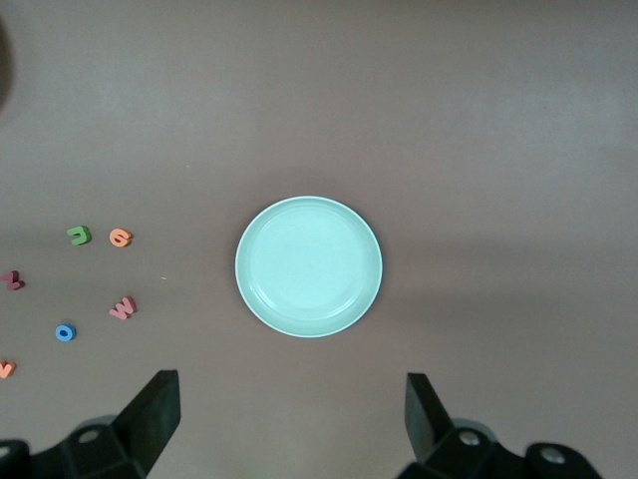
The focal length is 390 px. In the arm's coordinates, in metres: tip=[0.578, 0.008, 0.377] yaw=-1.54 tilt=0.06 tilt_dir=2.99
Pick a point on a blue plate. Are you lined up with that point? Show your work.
Blue plate: at (309, 266)
Where the gripper would land: (314, 236)
Error right in the image ≈ -0.007 m
Error up in the image ≈ -0.044 m
Image right, in the arm's axes = (cos(yaw), sin(yaw)) = (cos(-1.54), sin(-1.54)) = (0.031, -1.000)
Image up, in the arm's axes = (-sin(yaw), cos(yaw)) = (1.000, 0.031)
Move = error right × image right + error up × image up = -0.007 × (0.031, -1.000) + (-0.044) × (1.000, 0.031) = (-0.044, 0.006) m
New position = tip + move = (0.578, 0.008) + (-0.044, 0.006) = (0.534, 0.014) m
Distance to move = √((-0.044)² + 0.006²) = 0.044 m
Lined up (within 0.02 m)? 0.044 ≥ 0.02, so no
